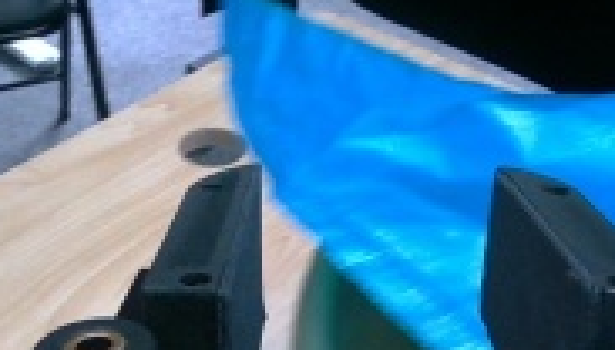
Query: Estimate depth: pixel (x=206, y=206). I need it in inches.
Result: 3.8 inches.
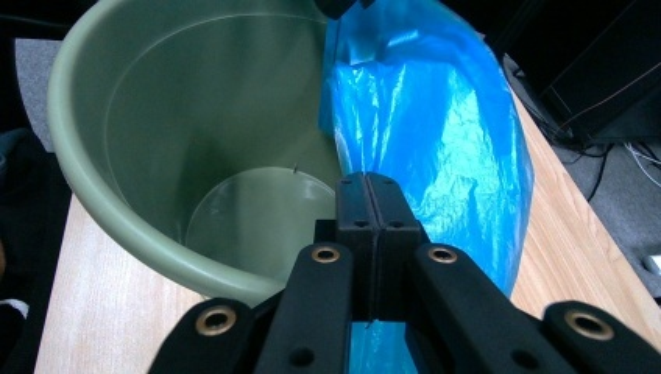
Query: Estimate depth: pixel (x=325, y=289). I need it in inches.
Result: 2.4 inches.
